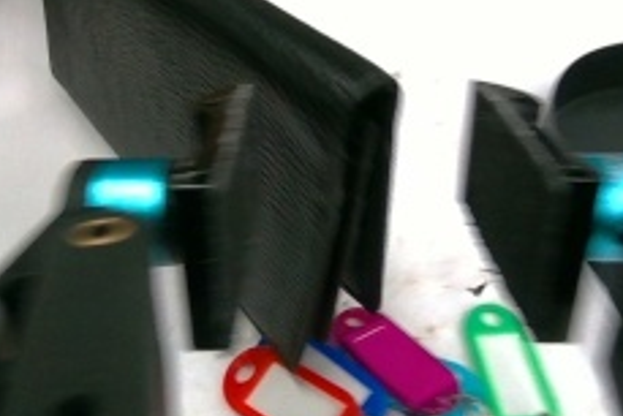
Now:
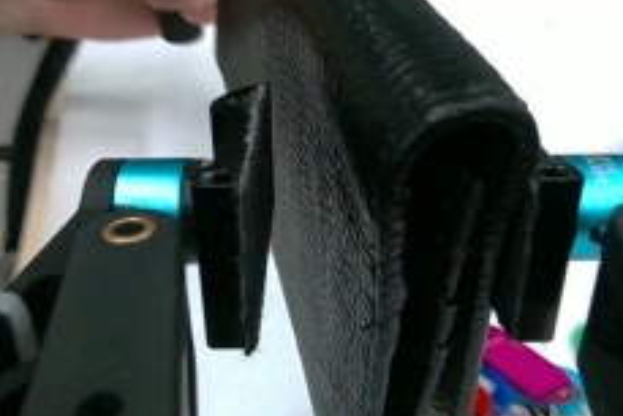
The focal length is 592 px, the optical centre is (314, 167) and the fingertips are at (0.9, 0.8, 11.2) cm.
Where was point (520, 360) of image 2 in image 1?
[403, 359]
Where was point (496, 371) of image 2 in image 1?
[371, 373]
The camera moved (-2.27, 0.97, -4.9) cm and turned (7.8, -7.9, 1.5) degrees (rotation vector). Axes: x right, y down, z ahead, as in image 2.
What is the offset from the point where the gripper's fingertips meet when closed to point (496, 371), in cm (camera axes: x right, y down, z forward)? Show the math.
Same point in image 1: (371, 373)
Lens distortion: small
With the camera's turn undone = (371, 373) rotated by (-7.8, 7.9, -1.5) degrees = (468, 472)
Parallax in y = 472 − 371 = 101 px
Pixels from centre = 472 − 167 = 305 px
Depth = (focal length × move down − pixels from centre × move ahead) ÷ parallax = (592 × 0.97 − 305 × (-4.9)) ÷ 101 = (574.24 − (-1494.5)) ÷ 101 = 2068.74 ÷ 101 = 20.5 cm
Right of the camera = (x − centre x) × depth ÷ focal length = (496 − 314) × 20.5 ÷ 592 = 6.3 cm
Down from the camera = (y − centre y) × depth ÷ focal length = (371 − 167) × 20.5 ÷ 592 = 7.1 cm
From the fingertips = (right, down, depth) − fingertips = (6.3, 7.1, 20.5) − (0.9, 0.8, 11.2) = (5.4, 6.3, 9.3) cm
Would the fingertips close on that exact spot? no
